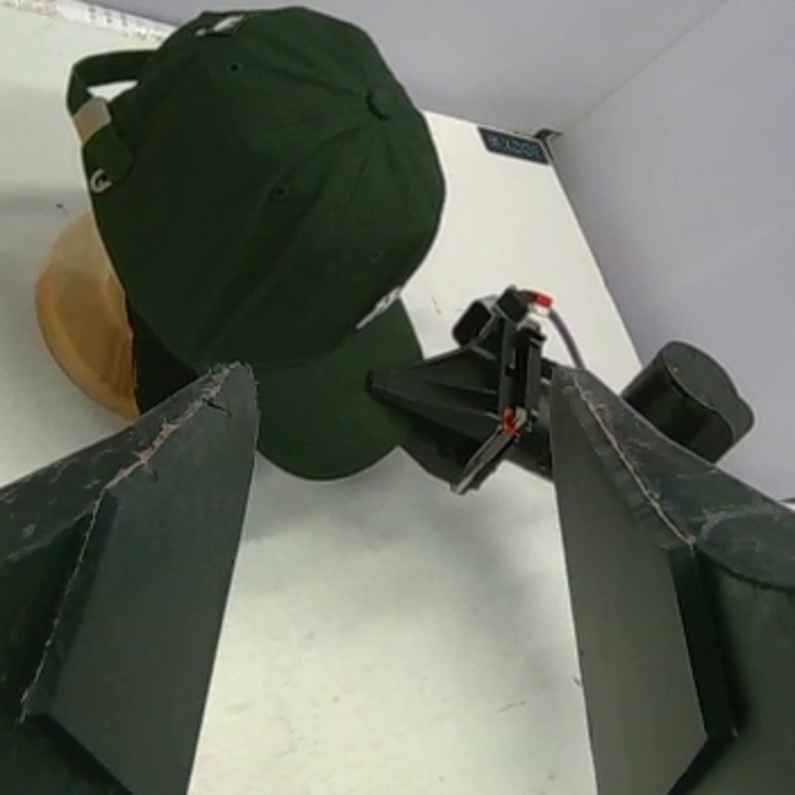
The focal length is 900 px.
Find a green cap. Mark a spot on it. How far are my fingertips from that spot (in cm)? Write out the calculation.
Where the fingertips would meet: pixel (400, 386), depth ~ 14.9 cm
Green cap: pixel (264, 180), depth ~ 39.7 cm
Forward = object depth - fingertip depth = 39.7 - 14.9 = 24.8 cm
Right of the fingertips ~ -6.9 cm
Down from the fingertips ~ -6.3 cm
Total distance = sqrt(forward**2 + right**2 + down**2) = sqrt(24.8**2 + (-6.9)**2 + (-6.3)**2) = 26.5 cm
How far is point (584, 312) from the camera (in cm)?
92.0
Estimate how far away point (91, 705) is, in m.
0.080
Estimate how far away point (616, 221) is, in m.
1.032
